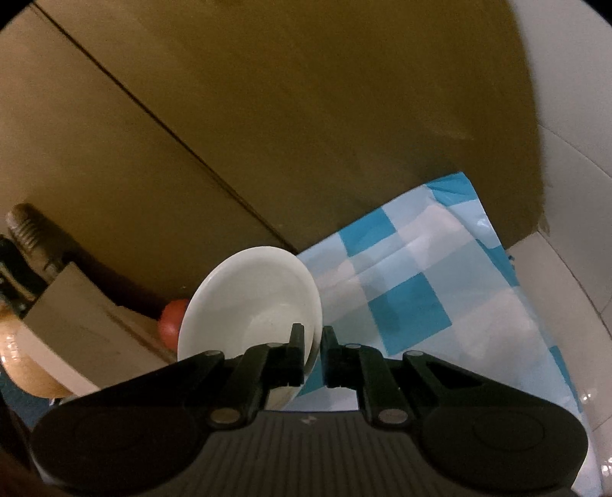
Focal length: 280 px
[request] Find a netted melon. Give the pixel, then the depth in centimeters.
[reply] I don't see any netted melon in this image.
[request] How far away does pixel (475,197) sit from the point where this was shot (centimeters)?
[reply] Depth: 24.5 cm.
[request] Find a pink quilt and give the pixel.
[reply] The camera can't see the pink quilt from here.
